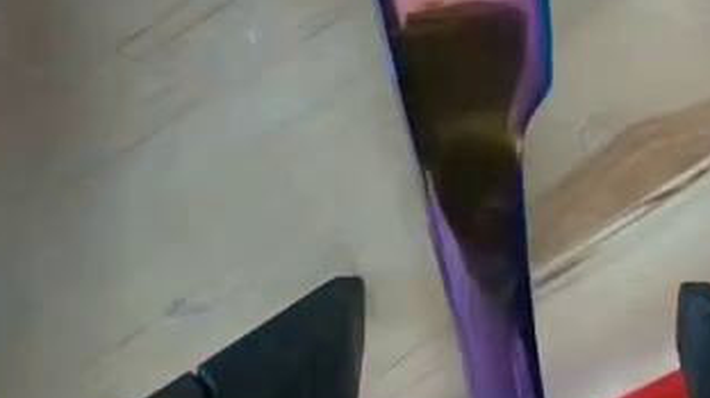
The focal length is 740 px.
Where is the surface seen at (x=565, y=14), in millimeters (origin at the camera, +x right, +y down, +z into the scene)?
(28, -25, 96)

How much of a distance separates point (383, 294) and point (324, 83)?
0.115ft

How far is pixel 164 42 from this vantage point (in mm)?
89

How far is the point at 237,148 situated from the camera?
9.7cm

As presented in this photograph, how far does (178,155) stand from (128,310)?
0.96 inches

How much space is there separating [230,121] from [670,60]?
2.46 inches

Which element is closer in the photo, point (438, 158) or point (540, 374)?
point (438, 158)

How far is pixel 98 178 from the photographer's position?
95mm

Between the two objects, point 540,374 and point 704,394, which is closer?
point 704,394

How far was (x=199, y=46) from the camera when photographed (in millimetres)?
90

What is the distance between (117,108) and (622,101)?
0.07 m

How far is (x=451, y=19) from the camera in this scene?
8.5 centimetres

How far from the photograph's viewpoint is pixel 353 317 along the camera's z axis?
0.10 m

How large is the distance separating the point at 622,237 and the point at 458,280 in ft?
0.10

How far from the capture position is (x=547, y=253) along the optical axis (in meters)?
0.12

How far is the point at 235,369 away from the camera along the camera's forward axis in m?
0.08

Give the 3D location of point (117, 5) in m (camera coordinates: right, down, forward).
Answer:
(-0.026, -0.022, 0.086)

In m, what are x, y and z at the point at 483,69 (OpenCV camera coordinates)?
(0.016, -0.016, 0.088)

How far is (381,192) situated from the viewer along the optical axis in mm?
104
